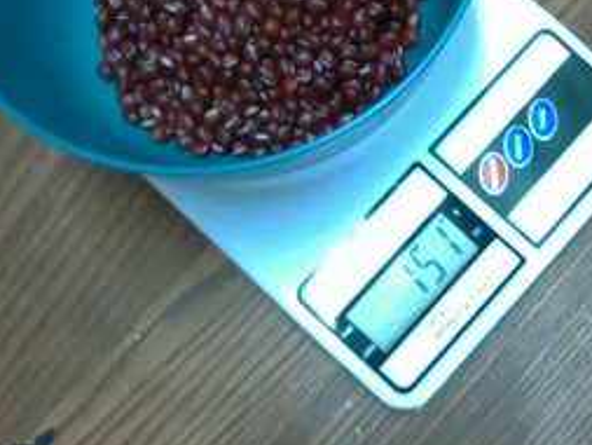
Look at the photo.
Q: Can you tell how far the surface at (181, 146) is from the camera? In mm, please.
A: 273 millimeters
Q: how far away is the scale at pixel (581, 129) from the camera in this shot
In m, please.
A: 0.276 meters
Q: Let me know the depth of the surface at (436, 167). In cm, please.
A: 28.1 centimeters
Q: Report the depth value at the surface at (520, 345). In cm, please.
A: 28.1 centimeters
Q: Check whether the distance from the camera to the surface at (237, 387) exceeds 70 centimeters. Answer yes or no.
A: no
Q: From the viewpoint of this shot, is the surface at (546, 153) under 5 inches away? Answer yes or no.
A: no
